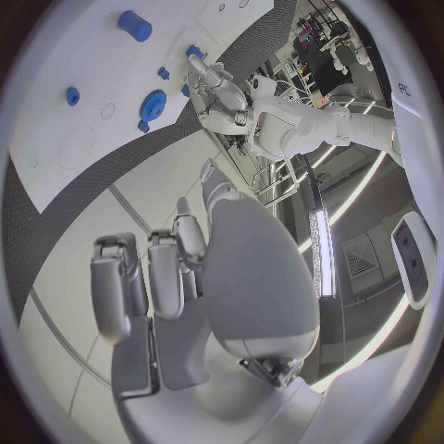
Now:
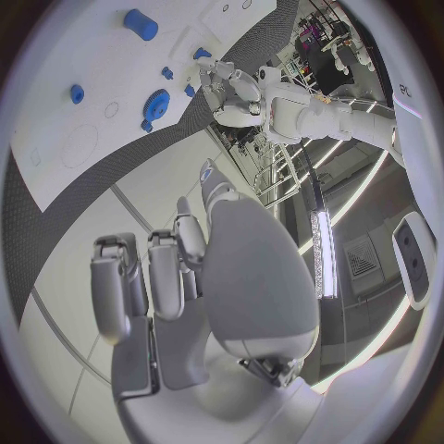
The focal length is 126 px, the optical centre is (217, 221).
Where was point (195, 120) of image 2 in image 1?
[194, 120]
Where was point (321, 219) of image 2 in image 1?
[319, 218]
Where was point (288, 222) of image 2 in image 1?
[286, 221]
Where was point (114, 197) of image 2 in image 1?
[112, 197]
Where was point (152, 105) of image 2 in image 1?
[148, 106]
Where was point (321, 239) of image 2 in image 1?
[319, 237]
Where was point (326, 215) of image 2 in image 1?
[324, 214]
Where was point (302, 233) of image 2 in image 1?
[301, 232]
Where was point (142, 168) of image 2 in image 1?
[140, 169]
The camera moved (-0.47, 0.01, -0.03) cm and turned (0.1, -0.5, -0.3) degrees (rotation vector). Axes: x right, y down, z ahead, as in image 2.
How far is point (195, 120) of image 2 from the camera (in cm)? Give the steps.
Match in image 1: (194, 120)
Lens distortion: too large to triangulate
Estimated depth ≈ 50.5 cm
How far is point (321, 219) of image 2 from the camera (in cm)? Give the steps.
Match in image 1: (319, 218)
Lens distortion: too large to triangulate
Estimated depth ≈ 54.8 cm
